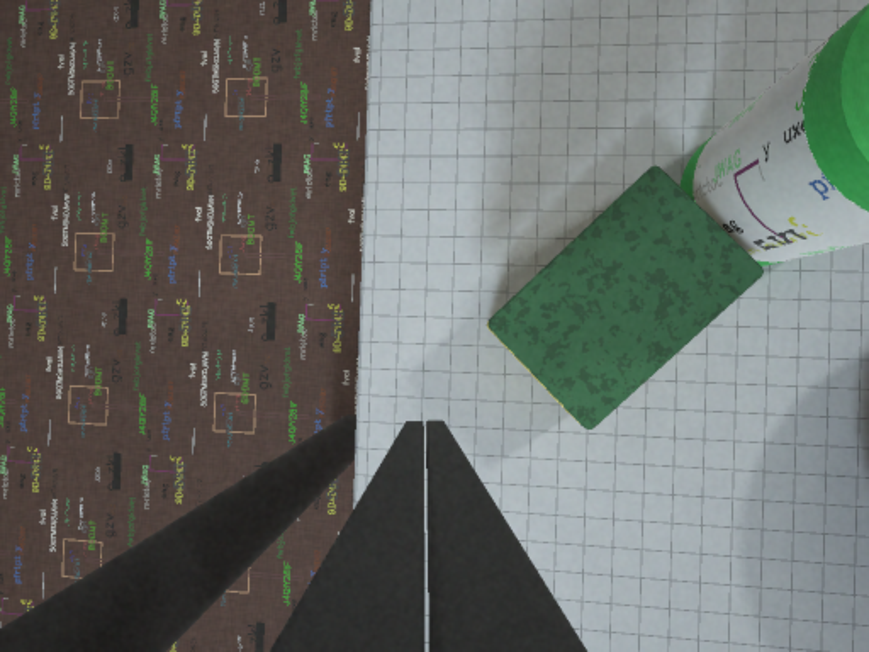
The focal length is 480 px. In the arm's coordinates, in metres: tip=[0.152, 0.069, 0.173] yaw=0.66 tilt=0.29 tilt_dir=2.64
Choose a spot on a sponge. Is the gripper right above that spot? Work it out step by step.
Sponge: pixel (623, 297)
Spot straight below the gripper: (446, 397)
Gap right in the image ≈ 0.072 m
Gap up in the image ≈ 0.043 m
Image right, in the arm's axes = (cos(yaw), sin(yaw)) = (cos(0.66), sin(0.66)) = (0.790, 0.613)
Image up, in the arm's axes = (-sin(yaw), cos(yaw)) = (-0.613, 0.790)
Move = gap right × image right + gap up × image up = 0.072 × (0.790, 0.613) + 0.043 × (-0.613, 0.790) = (0.031, 0.078) m
Goal = tip + move = (0.152, 0.069) + (0.031, 0.078) = (0.183, 0.147) m
Distance to move = √(0.031² + 0.078²) = 0.084 m
Lined up (within 0.02 m)? 0.084 ≥ 0.02, so no
